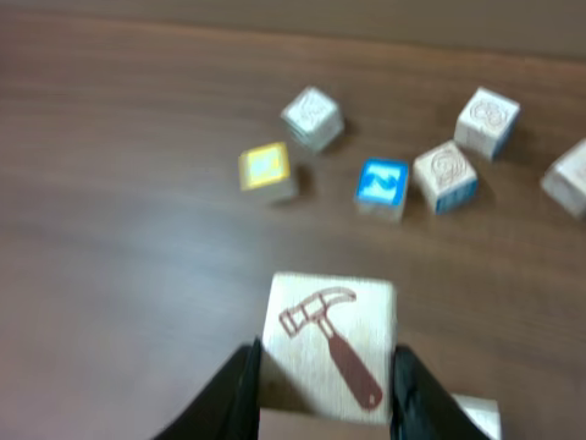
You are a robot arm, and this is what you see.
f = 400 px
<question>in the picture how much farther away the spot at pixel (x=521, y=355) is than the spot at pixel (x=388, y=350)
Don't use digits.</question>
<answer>one hundred forty-two millimetres</answer>
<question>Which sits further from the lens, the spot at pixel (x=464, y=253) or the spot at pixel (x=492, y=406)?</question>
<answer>the spot at pixel (x=464, y=253)</answer>
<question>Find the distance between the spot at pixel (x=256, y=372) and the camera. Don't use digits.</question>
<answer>eighty-eight millimetres</answer>
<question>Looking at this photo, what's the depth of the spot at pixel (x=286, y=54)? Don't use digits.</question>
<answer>three hundred fifty-six millimetres</answer>
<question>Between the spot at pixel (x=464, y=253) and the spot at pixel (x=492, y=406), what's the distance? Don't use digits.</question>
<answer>ninety-five millimetres</answer>
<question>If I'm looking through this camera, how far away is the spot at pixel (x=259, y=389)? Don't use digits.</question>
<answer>eighty-seven millimetres</answer>
